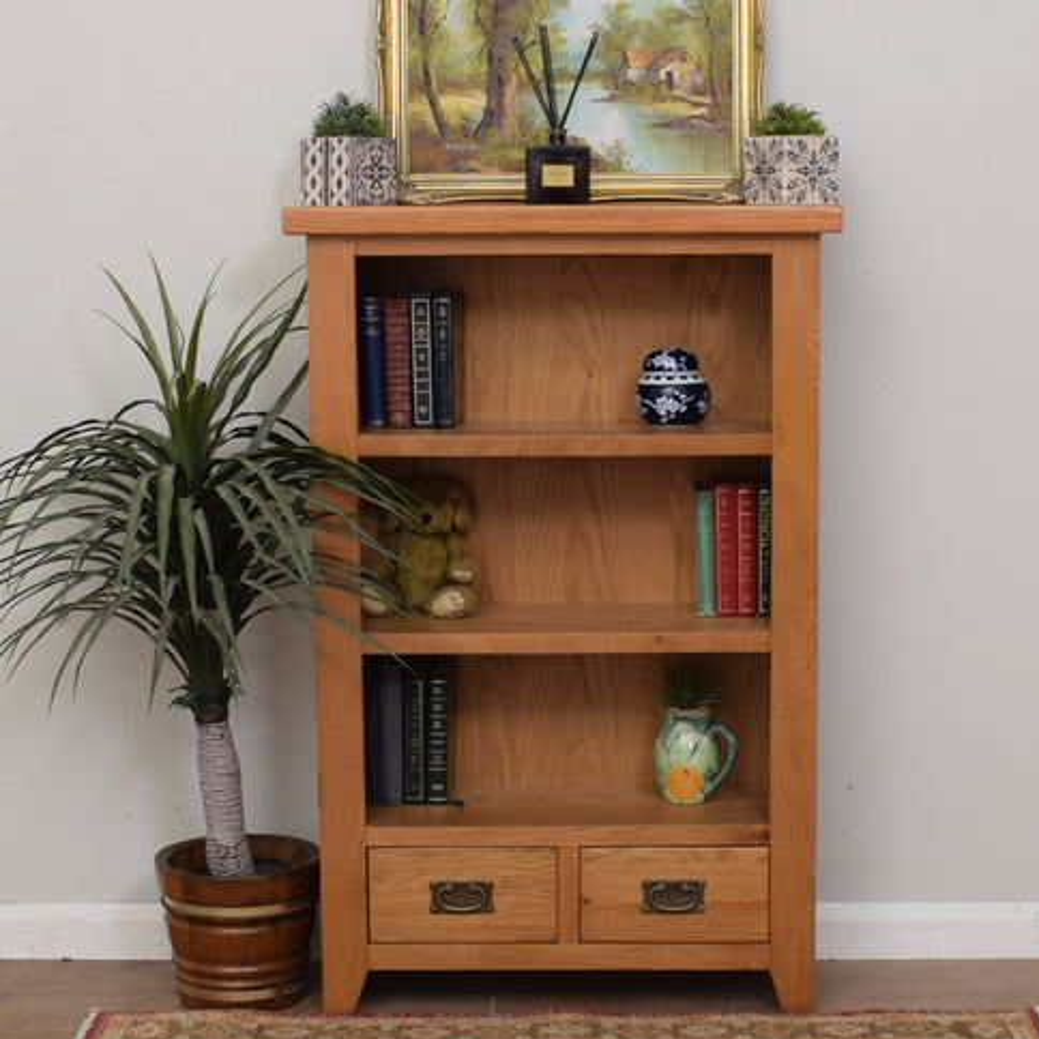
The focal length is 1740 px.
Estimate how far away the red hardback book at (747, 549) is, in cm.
292.6
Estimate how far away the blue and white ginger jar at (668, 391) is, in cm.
289.3
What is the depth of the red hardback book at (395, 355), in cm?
287.5
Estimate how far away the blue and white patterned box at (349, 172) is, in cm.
281.2
